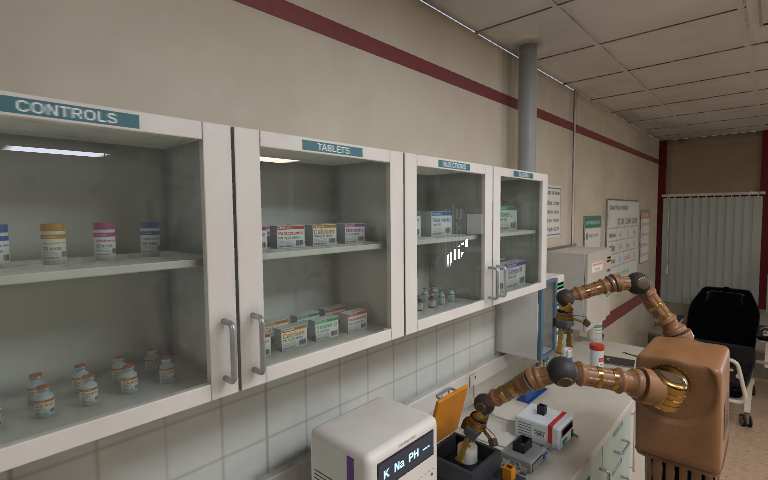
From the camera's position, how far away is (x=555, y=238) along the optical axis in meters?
3.04

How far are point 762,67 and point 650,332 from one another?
11.884 feet

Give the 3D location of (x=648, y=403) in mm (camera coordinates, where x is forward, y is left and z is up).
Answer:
(1323, -817, -505)

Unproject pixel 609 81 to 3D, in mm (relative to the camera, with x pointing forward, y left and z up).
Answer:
(2996, -1577, 1109)

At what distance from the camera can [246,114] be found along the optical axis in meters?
1.25

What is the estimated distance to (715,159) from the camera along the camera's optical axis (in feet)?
17.02

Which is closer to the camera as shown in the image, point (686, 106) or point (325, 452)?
point (325, 452)

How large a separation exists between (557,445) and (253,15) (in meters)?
1.95

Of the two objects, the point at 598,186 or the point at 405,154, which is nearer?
the point at 405,154

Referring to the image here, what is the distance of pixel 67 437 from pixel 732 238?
633.9 cm

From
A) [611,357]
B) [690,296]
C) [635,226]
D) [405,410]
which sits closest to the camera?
[405,410]

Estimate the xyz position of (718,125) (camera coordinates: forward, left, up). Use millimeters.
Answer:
(4584, -3580, 1225)

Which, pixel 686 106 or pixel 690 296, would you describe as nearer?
pixel 686 106

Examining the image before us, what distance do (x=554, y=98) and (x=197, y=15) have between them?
97.54 inches

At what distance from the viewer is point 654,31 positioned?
7.059ft

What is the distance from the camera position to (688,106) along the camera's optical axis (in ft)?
12.26

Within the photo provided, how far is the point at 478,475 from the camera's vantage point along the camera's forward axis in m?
1.44

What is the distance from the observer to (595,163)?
11.937ft

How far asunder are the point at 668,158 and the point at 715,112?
1.65 meters

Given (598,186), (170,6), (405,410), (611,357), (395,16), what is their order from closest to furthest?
(170,6) < (405,410) < (395,16) < (611,357) < (598,186)

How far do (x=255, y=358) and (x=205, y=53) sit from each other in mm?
817

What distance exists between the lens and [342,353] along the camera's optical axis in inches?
44.41

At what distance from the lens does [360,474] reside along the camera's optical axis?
1.12 metres
